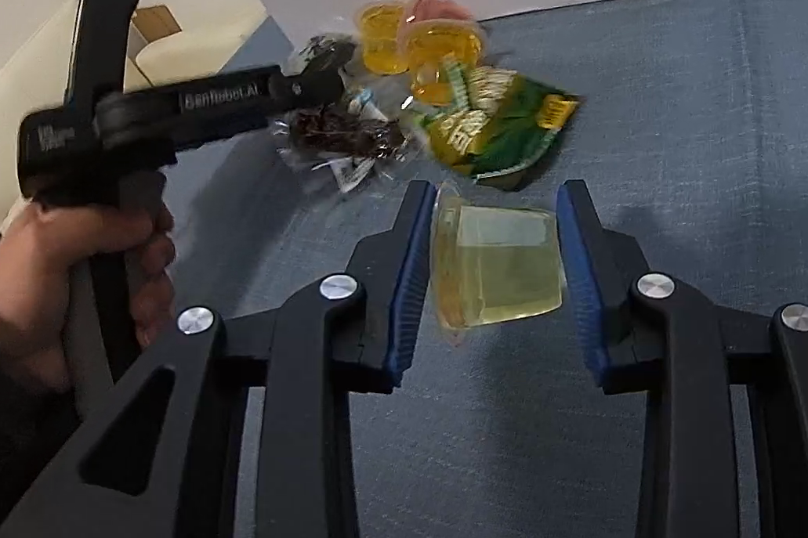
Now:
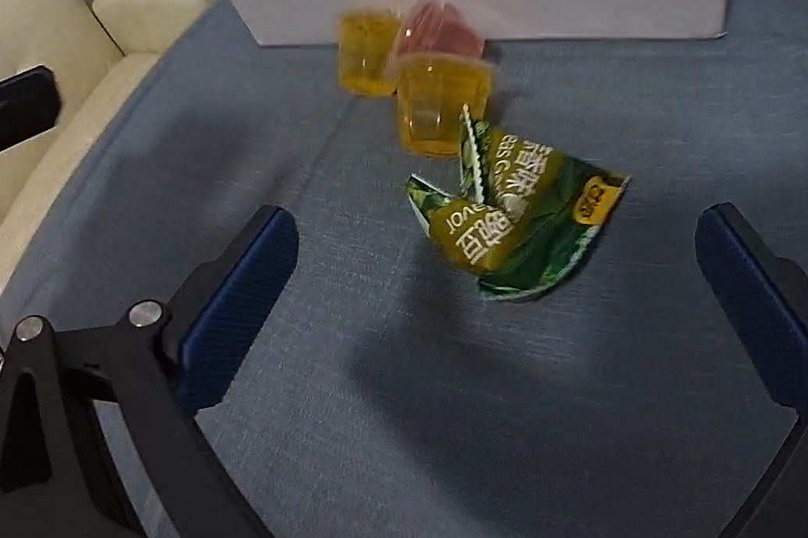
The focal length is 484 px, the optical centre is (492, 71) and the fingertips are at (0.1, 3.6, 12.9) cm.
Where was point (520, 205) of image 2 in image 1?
[493, 105]
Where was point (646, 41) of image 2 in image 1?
[605, 2]
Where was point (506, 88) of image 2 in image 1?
[497, 50]
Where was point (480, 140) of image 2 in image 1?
[464, 73]
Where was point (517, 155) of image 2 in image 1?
[490, 76]
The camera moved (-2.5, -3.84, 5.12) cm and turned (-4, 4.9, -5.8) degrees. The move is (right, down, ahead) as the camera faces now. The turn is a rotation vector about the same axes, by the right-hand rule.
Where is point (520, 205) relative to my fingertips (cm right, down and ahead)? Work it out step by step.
In image 1: (493, 105)
Lens distortion: small
Corrected for the turn = (493, 105) rotated by (4, -4.9, 5.8) degrees = (450, 69)
Parallax in y = 69 - 205 = -136 px
Pixels from centre = 69 - 71 = -2 px
Depth = (focal length · move down - pixels from centre · move ahead) / parallax = (484 · (-3.84) - (-2) · 5.12) / (-136) = (-1858.56 - (-10.24)) / (-136) = -1848.32 / (-136) = 13.6 cm
Right of the camera = (x - centre x) · depth / focal length = (520 - 492) · 13.6 / 484 = 0.8 cm
Down from the camera = (y - centre y) · depth / focal length = (205 - 71) · 13.6 / 484 = 3.8 cm
Offset = (right, down, depth) - fingertips = (0.8, 3.8, 13.6) - (0.1, 3.6, 12.9) = (0.7, 0.2, 0.7) cm
Is that point where the fingertips would close? maybe
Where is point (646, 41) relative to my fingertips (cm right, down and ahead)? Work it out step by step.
In image 1: (605, 2)
Lens distortion: small
Corrected for the turn = (605, 2) rotated by (4, -4.9, 5.8) degrees = (571, -22)
Parallax in x = 571 - 646 = -75 px
Pixels from centre = 571 - 492 = 79 px
Depth = (focal length · move right - pixels from centre · move ahead) / parallax = (484 · (-2.5) - 79 · 5.12) / (-75) = (-1210 - 404.48) / (-75) = -1614.48 / (-75) = 21.5 cm
Right of the camera ≈ 7.1 cm
Down from the camera ≈ -1.4 cm
Offset = (right, down, depth) - fingertips = (7.1, -1.4, 21.5) - (0.1, 3.6, 12.9) = (7.0, -5.0, 8.6) cm
Is that point where the fingertips would close? no
